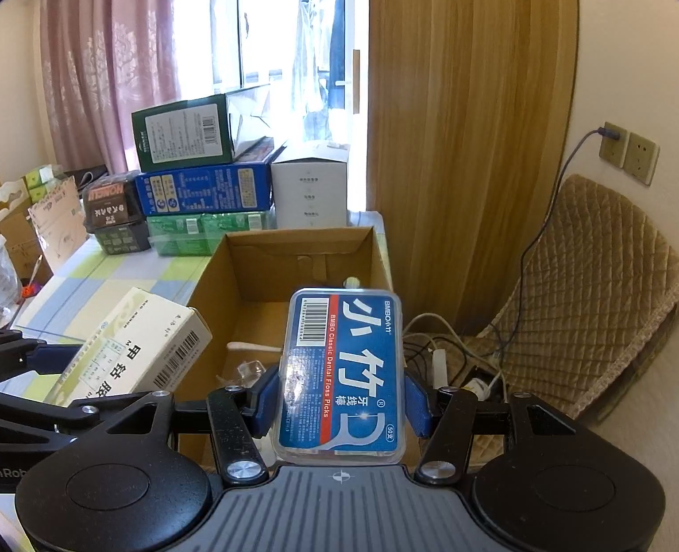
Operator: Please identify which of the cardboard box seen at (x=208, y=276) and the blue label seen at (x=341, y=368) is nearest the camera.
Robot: the blue label
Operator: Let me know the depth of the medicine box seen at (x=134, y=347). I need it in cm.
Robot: 15.5 cm
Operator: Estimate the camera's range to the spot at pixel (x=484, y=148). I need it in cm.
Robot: 68.4 cm
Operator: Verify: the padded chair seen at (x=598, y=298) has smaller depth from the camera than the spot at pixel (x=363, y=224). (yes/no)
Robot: yes
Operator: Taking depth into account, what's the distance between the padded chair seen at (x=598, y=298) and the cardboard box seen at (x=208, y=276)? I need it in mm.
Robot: 660 mm
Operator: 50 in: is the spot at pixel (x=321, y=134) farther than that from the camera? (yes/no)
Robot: yes
